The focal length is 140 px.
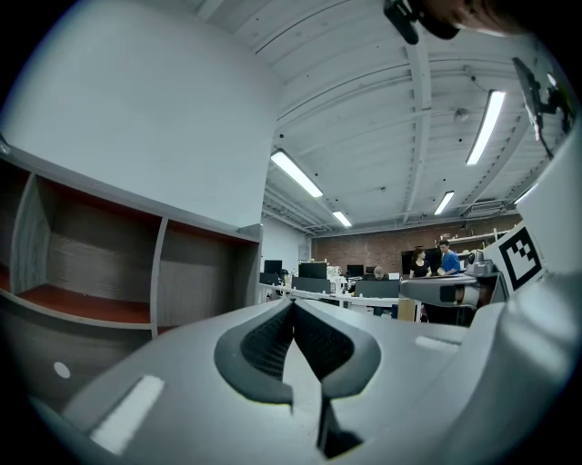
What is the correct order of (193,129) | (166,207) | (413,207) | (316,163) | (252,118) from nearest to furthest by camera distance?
(166,207), (193,129), (252,118), (316,163), (413,207)

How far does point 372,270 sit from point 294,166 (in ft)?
9.302

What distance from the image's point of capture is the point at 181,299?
0.961ft

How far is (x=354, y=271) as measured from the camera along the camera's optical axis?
14.402 feet

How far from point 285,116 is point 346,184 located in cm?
183.8

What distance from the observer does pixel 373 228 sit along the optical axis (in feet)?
14.585

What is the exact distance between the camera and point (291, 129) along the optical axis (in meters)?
1.570

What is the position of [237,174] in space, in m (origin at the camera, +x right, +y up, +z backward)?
(-0.202, 0.225, -0.494)

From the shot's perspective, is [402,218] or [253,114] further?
[402,218]

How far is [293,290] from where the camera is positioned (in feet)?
8.394

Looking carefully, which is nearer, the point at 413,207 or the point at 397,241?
the point at 413,207

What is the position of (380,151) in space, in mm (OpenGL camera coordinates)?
(1412, 1261, -1712)

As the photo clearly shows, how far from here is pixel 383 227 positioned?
4.264 m

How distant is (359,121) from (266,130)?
1.446 meters

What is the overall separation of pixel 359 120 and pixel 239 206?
1862 mm

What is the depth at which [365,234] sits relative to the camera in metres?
4.688

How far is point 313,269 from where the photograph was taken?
98.91 inches

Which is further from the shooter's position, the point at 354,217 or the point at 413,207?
the point at 354,217

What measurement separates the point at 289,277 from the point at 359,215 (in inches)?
117.31

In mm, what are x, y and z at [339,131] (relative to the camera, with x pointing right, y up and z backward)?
(667, 1351, -1523)

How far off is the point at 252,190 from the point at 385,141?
2133 mm

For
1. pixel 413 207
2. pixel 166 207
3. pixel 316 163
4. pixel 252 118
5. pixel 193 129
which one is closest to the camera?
pixel 166 207

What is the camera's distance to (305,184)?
2069mm
